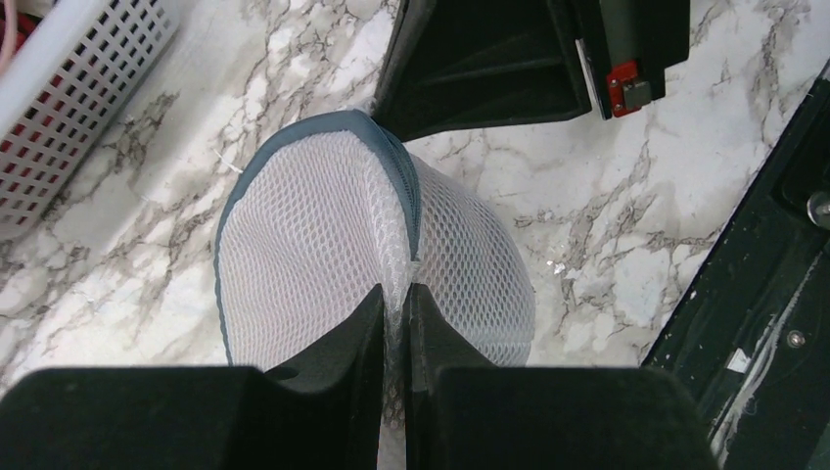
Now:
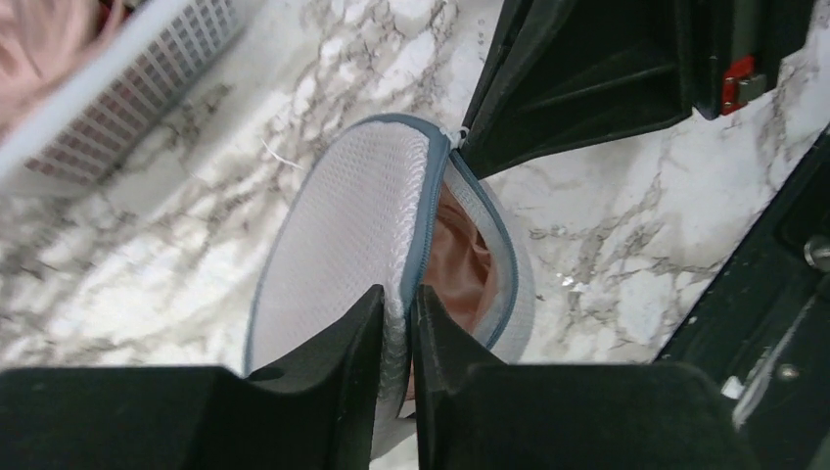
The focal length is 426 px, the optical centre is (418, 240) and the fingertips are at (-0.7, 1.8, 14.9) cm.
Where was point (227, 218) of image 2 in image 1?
[188, 241]
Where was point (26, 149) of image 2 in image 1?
out of view
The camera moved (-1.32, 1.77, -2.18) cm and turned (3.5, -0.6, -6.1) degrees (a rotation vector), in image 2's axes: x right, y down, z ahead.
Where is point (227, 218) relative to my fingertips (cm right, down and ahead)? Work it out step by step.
In image 1: (188, 241)
Lens distortion: small
Without the rotation = (188, 241) rotated by (-3.5, 0.6, 6.1) degrees = (193, 243)
Parallax in x = 193 - 227 = -34 px
Pixels from centre = 193 - 418 = -225 px
Depth = (focal length × move right - pixels from centre × move ahead) / parallax = (426 × (-1.32) - (-225) × (-2.18)) / (-34) = (-562.32 - 490.5) / (-34) = -1052.82 / (-34) = 31.0 cm
Right of the camera = (x - centre x) × depth / focal length = (227 - 418) × 31.0 / 426 = -13.9 cm
Down from the camera = (y - centre y) × depth / focal length = (218 - 240) × 31.0 / 426 = -1.6 cm
Offset = (right, down, depth) - fingertips = (-13.9, -1.6, 31.0) - (-0.7, 1.8, 14.9) = (-13.2, -3.4, 16.1) cm
Is that point where the fingertips would close? no
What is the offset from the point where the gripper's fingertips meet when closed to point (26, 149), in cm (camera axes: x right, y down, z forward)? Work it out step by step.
In image 1: out of view, so can't triangulate
Estimated depth ≈ 20.6 cm
Right of the camera ≈ -19.2 cm
Down from the camera ≈ -4.5 cm
Offset = (right, down, depth) - fingertips = (-19.2, -4.5, 20.6) - (-0.7, 1.8, 14.9) = (-18.5, -6.3, 5.7) cm
Is that point where the fingertips would close? no
